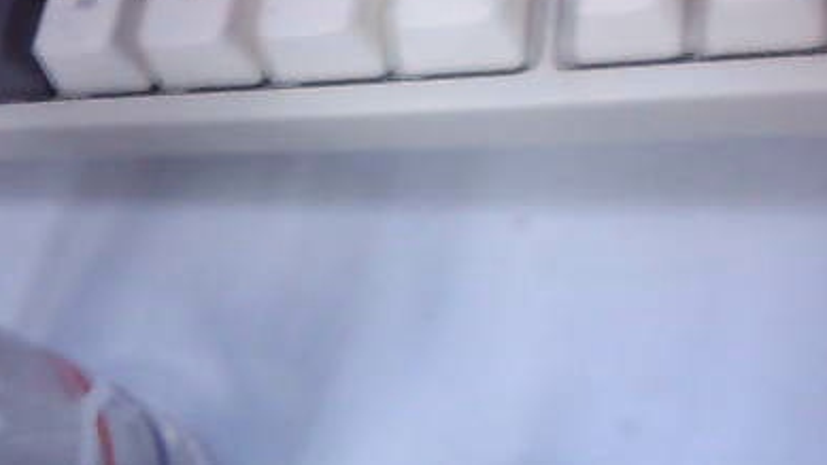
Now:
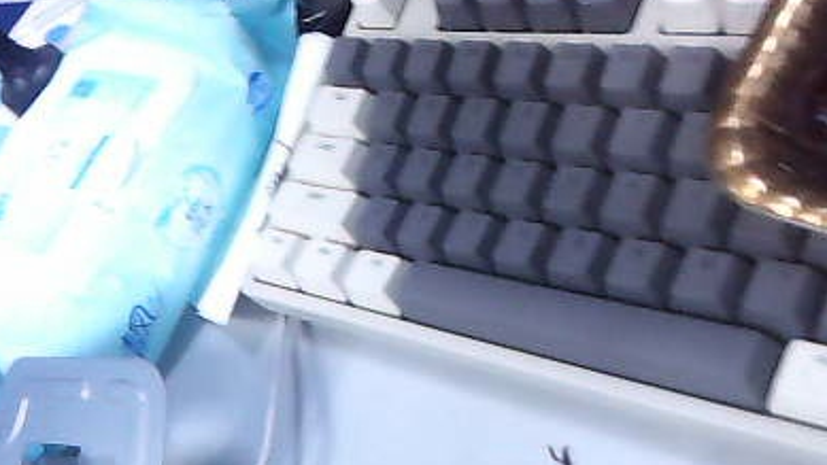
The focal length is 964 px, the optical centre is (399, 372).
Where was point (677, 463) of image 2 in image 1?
[37, 210]
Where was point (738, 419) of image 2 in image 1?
[23, 115]
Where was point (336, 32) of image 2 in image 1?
out of view
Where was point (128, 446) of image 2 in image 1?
out of view
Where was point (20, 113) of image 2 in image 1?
out of view
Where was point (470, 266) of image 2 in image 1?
out of view
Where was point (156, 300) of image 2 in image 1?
out of view
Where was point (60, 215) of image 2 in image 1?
out of view
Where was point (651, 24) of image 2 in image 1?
out of view
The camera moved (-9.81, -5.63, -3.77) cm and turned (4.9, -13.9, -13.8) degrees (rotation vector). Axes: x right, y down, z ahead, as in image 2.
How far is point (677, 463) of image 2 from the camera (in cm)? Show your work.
In image 1: (37, 210)
Lens distortion: small
With the camera's turn undone = (37, 210) rotated by (-4.9, 13.9, 13.8) degrees = (322, 251)
Disparity in x = 322 - 677 = -355 px
Pixels from centre = 322 - 399 = -77 px
Depth = (focal length * move right - pixels from centre * move ahead) / disparity = (964 * (-9.81) - (-77) * (-3.77)) / (-355) = (-9456.84 - 290.29) / (-355) = -9747.13 / (-355) = 27.5 cm
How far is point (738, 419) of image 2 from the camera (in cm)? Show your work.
In image 1: (23, 115)
Lens distortion: small
With the camera's turn undone = (23, 115) rotated by (-4.9, 13.9, 13.8) degrees = (332, 163)
Disparity in x = 332 - 738 = -406 px
Pixels from centre = 332 - 399 = -67 px
Depth = (focal length * move right - pixels from centre * move ahead) / disparity = (964 * (-9.81) - (-67) * (-3.77)) / (-406) = (-9456.84 - 252.59) / (-406) = -9709.43 / (-406) = 23.9 cm
